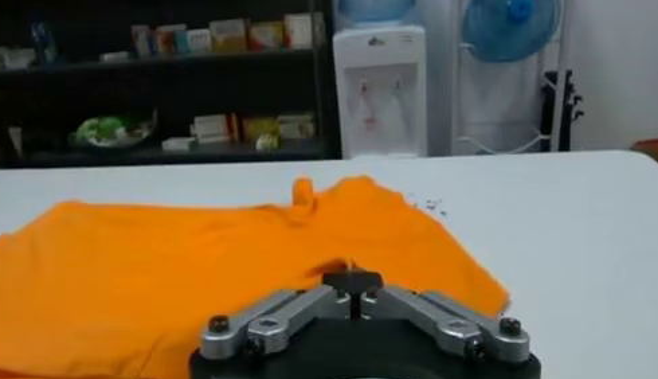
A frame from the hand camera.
Q1. Is point (293, 43) nearer the camera than the T-shirt at (164, 273), or is it the reverse? Use a full sentence.
A1. Of point (293, 43) and the T-shirt at (164, 273), the lower depth value goes to the T-shirt at (164, 273).

Q2. Compare point (15, 217) with point (633, 147): which one is closer to the camera? Use a full sentence.
A2. Looking at point (15, 217) and point (633, 147), the camera sits closer to point (15, 217).

Q3. distance the T-shirt at (164, 273) and point (293, 43)
Use a full sentence.
A3. A straight line from the T-shirt at (164, 273) to point (293, 43) would be 1.24 meters long.

Q4. How far away from the viewer does point (247, 36) sit? Use a full sentence.
A4. Relative to the camera, point (247, 36) sits at a depth of 1.71 meters.

Q5. Please report the distance between the lens and point (138, 155). Use a full sentence.
A5. In camera coordinates, point (138, 155) has a depth of 1.81 meters.

Q6. From the camera, how far is point (212, 20)? Use a full sentence.
A6. From the lens, point (212, 20) is about 1.80 meters away.

Q7. Find the depth of point (102, 164). Use a full sentence.
A7. Relative to the camera, point (102, 164) sits at a depth of 1.82 meters.

